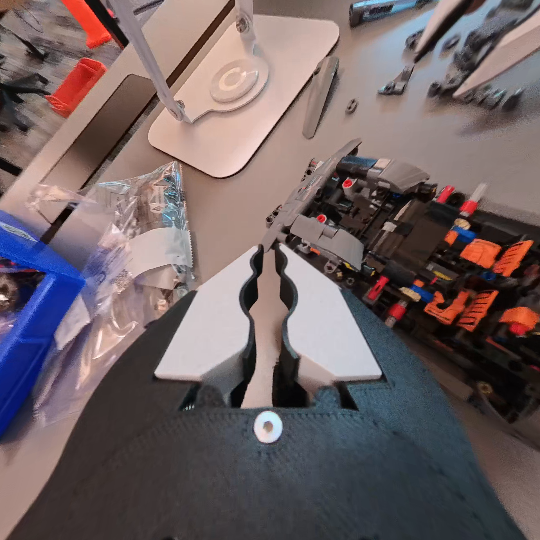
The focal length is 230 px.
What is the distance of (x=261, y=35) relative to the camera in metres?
0.289

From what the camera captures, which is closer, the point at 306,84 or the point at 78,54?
the point at 306,84

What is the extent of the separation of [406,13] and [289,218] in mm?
273

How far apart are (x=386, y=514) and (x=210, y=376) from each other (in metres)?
0.046

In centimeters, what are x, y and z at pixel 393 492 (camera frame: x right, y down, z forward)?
(2.2, 4.0, 4.1)

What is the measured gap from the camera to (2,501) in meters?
0.211

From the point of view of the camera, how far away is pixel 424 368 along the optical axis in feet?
0.212

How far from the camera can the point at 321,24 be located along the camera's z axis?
0.862 feet

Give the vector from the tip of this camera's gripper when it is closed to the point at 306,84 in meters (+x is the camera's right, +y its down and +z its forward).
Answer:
(0.040, -0.188, 0.097)

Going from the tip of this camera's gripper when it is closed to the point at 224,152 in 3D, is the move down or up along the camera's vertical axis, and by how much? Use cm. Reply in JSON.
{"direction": "up", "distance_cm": 11.5}

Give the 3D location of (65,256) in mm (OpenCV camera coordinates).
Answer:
(-252, -16, 280)

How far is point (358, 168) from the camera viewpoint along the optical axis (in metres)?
0.151

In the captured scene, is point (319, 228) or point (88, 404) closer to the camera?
point (88, 404)

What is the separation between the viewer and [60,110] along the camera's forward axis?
59.62 inches

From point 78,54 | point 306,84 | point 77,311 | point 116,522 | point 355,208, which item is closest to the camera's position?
point 116,522

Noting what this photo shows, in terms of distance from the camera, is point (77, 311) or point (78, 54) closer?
point (77, 311)

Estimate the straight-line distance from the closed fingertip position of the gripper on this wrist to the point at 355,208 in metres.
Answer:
0.064

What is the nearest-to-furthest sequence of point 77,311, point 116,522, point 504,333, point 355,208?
point 116,522, point 504,333, point 355,208, point 77,311

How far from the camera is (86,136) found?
348 millimetres

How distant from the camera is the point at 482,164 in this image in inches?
6.77

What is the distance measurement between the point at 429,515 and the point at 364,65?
325 mm

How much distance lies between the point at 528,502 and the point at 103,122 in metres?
0.567

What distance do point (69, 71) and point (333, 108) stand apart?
11.221ft

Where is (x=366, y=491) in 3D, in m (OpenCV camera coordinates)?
(0.017, 0.040, 0.041)

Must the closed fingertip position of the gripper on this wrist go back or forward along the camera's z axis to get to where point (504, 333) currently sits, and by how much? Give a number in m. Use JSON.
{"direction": "back", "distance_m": 0.045}

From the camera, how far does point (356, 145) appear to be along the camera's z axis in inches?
6.67

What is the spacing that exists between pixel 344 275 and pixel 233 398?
12.6 cm
